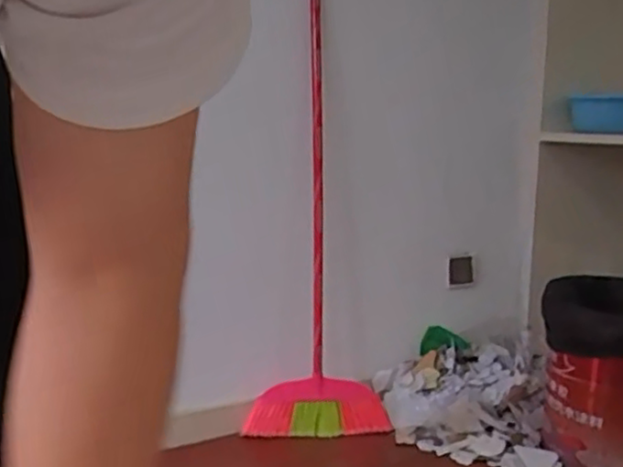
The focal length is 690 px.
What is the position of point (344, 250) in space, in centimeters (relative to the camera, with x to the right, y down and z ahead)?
(8.7, 4.4, 179.3)

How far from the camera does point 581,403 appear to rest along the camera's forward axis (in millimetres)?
1399

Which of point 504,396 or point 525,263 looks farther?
point 525,263

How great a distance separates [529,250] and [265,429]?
84.2 cm

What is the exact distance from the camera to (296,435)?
1.627m

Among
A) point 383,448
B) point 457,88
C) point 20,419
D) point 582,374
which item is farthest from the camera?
point 457,88

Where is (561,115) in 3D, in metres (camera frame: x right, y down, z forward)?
(0.766, -0.361, 2.114)

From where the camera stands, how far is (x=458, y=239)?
1827 millimetres

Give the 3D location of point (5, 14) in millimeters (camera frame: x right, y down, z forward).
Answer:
(-112, -81, 255)

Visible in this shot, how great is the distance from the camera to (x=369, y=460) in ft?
5.139

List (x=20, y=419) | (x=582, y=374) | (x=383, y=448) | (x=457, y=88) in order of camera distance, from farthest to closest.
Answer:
1. (x=457, y=88)
2. (x=383, y=448)
3. (x=582, y=374)
4. (x=20, y=419)

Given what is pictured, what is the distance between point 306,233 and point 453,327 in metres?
0.506

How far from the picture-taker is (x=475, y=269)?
72.28 inches

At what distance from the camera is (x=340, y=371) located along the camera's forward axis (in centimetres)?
176.3

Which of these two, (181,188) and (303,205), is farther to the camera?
(303,205)

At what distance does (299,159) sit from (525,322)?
0.729m

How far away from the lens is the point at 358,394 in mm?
1653

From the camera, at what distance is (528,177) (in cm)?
179.4

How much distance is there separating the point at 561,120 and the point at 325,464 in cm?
126.2

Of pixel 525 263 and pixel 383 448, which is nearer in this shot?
pixel 383 448

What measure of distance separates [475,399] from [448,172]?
59.5 centimetres

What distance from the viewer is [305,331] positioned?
1.605 meters

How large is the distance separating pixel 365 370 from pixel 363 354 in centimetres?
4.0
